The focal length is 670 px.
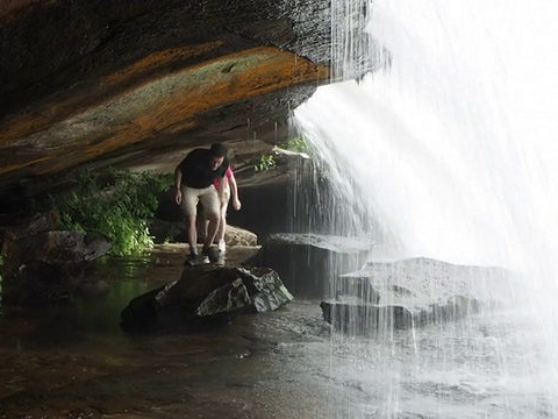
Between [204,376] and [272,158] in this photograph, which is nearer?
[204,376]

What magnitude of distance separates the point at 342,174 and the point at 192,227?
524 centimetres

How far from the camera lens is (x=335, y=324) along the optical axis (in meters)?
7.13

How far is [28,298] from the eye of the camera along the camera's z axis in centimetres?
808

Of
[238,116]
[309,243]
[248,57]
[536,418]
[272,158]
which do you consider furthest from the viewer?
[272,158]

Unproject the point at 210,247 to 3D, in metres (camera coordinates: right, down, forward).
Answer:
(-1.14, 0.63, 11.18)

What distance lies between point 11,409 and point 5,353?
57.4 inches

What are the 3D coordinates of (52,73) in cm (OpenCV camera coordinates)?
(-164, -98, 484)

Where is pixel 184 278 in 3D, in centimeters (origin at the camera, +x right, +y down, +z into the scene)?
(-104, 76, 734)

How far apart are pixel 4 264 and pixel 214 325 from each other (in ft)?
10.1

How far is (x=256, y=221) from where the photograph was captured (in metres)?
17.7

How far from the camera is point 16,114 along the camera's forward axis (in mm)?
5143

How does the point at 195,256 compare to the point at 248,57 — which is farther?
the point at 195,256

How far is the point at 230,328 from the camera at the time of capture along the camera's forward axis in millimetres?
6777

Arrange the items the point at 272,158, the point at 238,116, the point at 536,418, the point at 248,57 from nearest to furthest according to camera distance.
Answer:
the point at 536,418 → the point at 248,57 → the point at 238,116 → the point at 272,158

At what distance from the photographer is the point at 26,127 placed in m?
5.49

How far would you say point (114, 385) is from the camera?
15.6 ft

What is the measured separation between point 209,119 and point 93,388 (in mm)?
4152

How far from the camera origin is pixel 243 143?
12.4 meters

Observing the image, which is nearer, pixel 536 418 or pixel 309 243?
pixel 536 418

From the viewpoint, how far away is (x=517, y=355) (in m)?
6.04

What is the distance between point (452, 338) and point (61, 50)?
14.9ft

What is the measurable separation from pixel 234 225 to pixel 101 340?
38.7 ft
